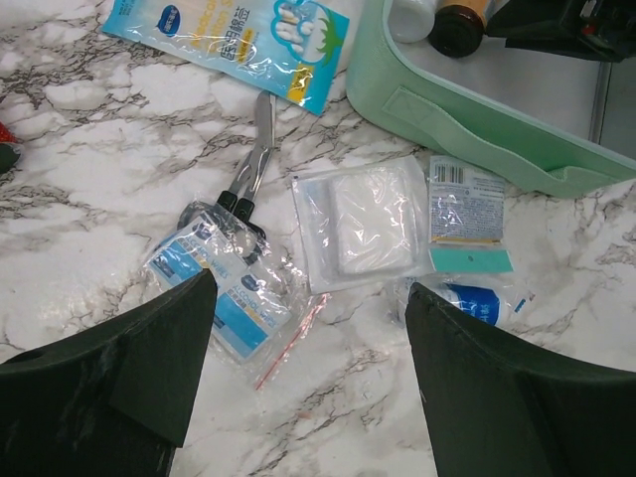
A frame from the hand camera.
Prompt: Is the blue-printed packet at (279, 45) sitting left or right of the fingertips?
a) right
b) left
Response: b) left

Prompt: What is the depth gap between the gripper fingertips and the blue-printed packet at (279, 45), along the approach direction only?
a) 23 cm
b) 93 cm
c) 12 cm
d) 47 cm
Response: a) 23 cm

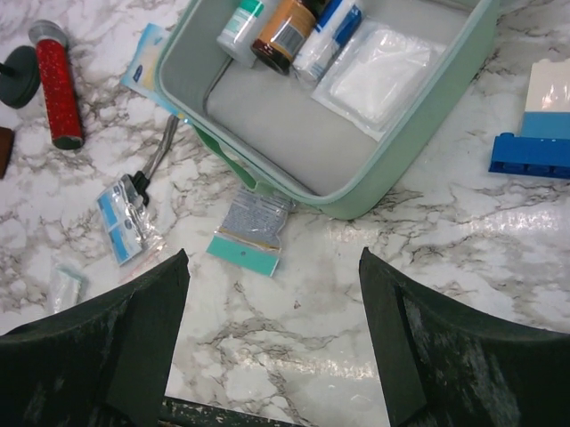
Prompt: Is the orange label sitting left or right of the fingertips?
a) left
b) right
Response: b) right

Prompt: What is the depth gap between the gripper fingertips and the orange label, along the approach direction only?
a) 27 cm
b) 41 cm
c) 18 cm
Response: a) 27 cm

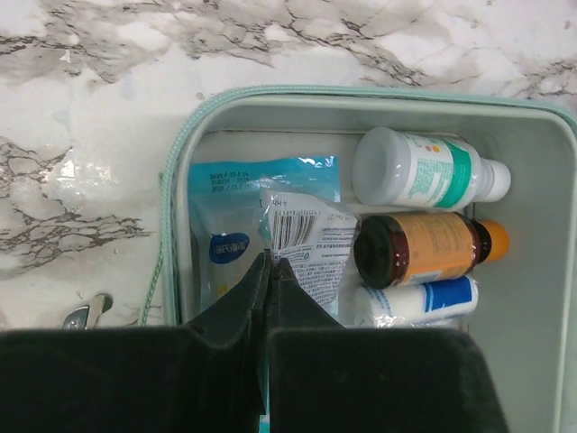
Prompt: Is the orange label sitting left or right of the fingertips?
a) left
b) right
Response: b) right

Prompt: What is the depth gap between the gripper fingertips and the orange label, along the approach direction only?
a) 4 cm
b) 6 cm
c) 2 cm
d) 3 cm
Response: a) 4 cm

